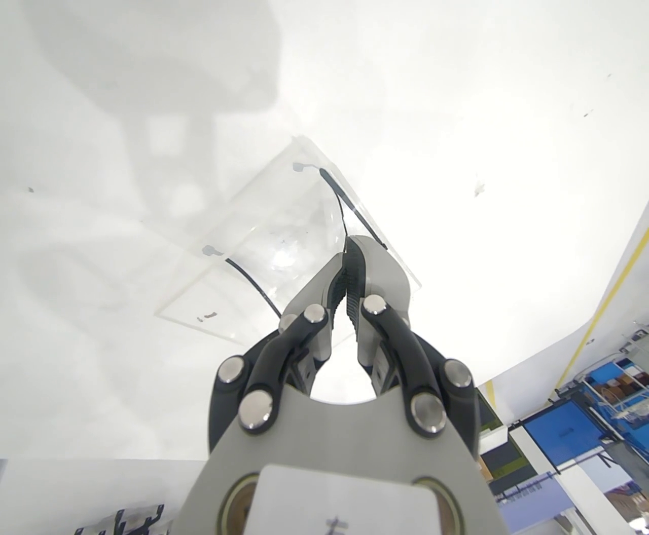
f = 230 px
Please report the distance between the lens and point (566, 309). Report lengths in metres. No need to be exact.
0.34 metres
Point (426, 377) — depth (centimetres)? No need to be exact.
6 centimetres
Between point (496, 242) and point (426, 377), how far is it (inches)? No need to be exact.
7 inches
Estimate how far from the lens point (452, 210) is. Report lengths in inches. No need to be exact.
6 inches
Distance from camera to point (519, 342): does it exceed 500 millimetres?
no
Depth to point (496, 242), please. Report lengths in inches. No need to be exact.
8 inches
